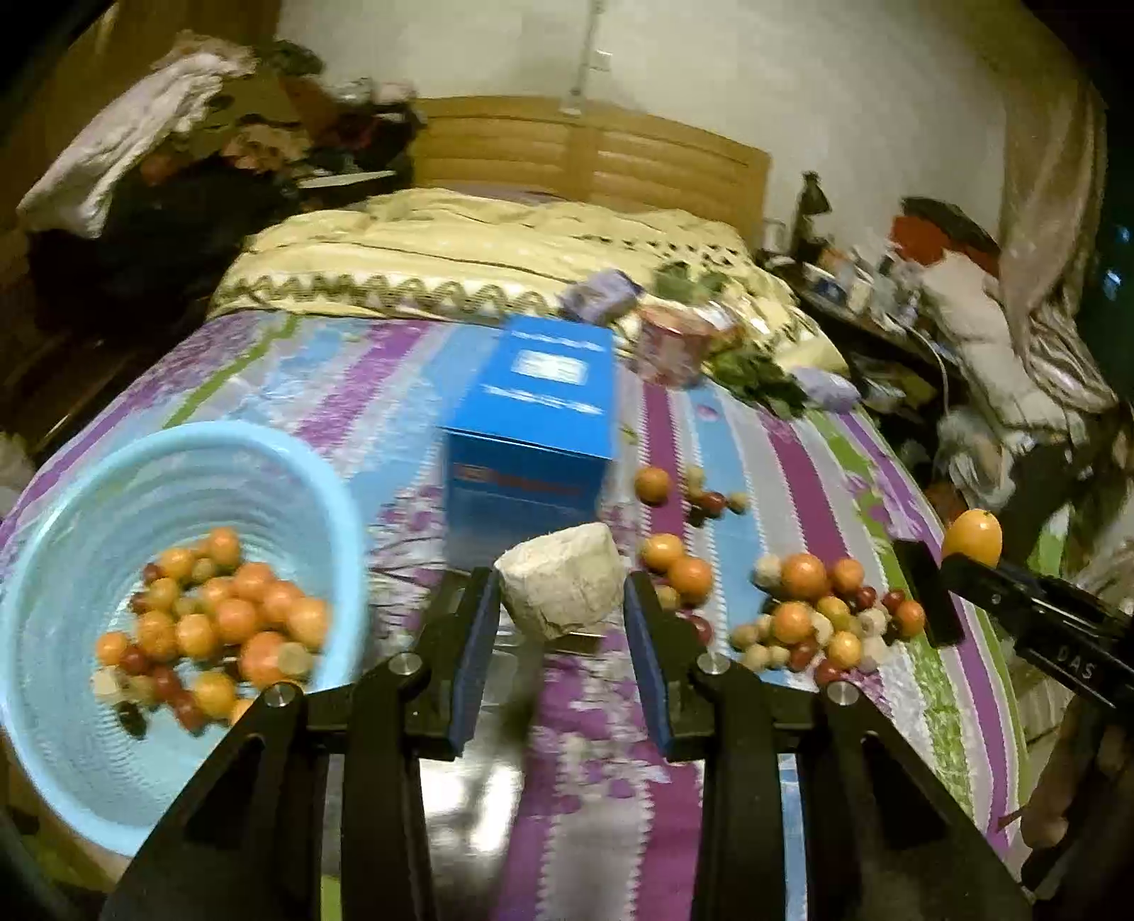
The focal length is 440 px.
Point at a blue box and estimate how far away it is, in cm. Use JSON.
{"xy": [529, 436], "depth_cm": 19.9}
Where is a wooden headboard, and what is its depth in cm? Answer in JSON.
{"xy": [616, 158], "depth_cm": 136.4}
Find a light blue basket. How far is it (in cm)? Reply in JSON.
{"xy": [254, 490], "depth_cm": 30.8}
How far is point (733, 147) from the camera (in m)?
1.28
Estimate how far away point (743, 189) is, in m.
1.38
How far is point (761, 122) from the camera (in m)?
1.21
